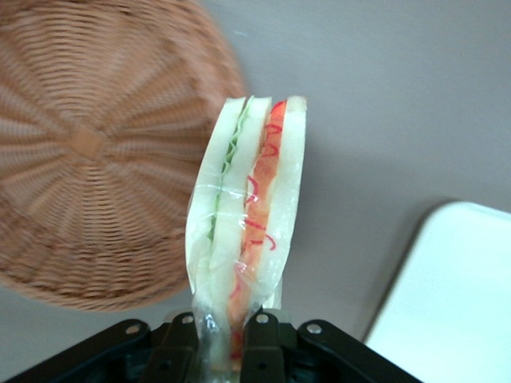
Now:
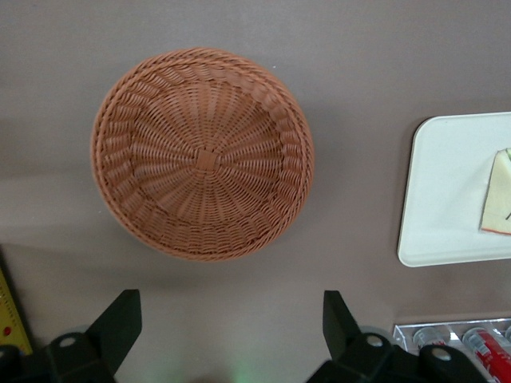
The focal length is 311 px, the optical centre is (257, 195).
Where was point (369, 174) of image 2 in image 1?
[338, 252]
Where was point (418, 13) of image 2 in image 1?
[493, 29]
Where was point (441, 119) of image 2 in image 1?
[472, 208]
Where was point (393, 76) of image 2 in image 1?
[420, 116]
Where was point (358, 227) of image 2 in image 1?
[298, 323]
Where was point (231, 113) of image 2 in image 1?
[144, 80]
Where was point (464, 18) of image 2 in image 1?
out of view
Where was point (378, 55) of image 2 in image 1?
[407, 74]
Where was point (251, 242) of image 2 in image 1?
[114, 294]
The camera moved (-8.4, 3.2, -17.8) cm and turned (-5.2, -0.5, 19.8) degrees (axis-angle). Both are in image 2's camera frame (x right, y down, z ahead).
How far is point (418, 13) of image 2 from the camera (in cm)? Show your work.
Match in image 1: (493, 29)
Lens distortion: small
Corrected for the turn = (493, 29) rotated by (5.2, 0.5, -19.8) degrees = (433, -88)
Parallax in y = -88 − 13 = -101 px
Pixels from centre = -88 − 195 = -283 px
Depth = (focal length × move down − pixels from centre × move ahead) / parallax = (311 × 3.2 − (-283) × (-17.8)) / (-101) = (995.2 − 5037.4) / (-101) = -4042.2 / (-101) = 40.0 cm
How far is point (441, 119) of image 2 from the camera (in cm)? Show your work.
Match in image 1: (472, 208)
Lens distortion: small
Corrected for the turn = (472, 208) rotated by (5.2, 0.5, -19.8) degrees = (465, 105)
Parallax in x = 465 − 441 = 24 px
Pixels from centre = 465 − 257 = 208 px
Depth = (focal length × move right − pixels from centre × move ahead) / parallax = (311 × (-8.4) − 208 × (-17.8)) / 24 = (-2612.4 − (-3702.4)) / 24 = 1090 / 24 = 45.4 cm
